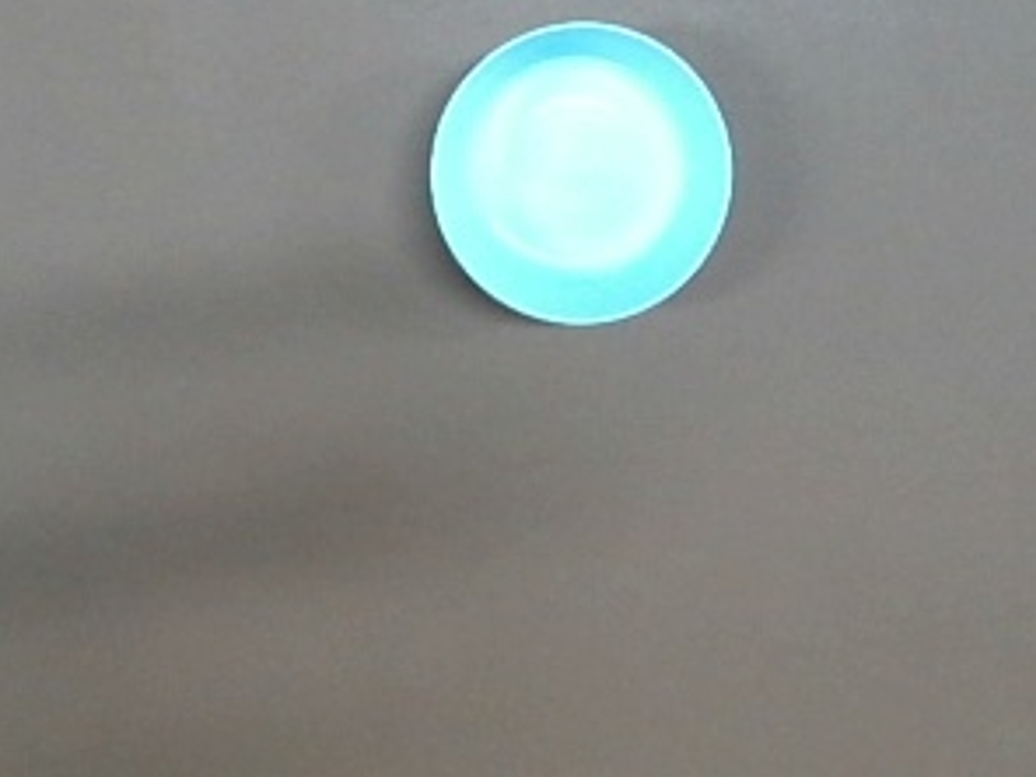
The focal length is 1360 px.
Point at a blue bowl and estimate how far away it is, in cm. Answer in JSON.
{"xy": [582, 155], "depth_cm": 57.5}
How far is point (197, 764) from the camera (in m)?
0.636
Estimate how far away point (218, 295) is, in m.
0.590
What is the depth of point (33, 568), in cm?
61.6
